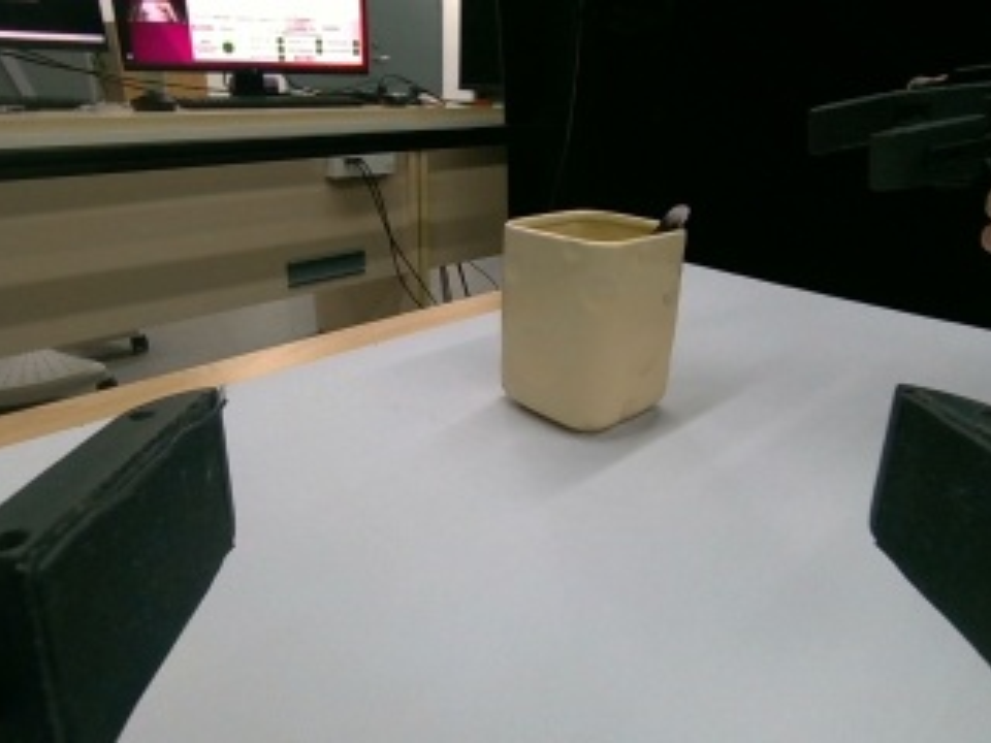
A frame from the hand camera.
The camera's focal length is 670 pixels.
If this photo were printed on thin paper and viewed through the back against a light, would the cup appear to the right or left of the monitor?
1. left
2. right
1
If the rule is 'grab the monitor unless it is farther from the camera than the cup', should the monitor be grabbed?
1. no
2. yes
1
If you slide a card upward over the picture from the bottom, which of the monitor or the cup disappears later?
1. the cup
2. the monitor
2
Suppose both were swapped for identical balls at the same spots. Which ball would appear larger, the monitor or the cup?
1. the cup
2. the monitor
1
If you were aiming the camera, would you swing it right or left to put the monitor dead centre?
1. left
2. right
1
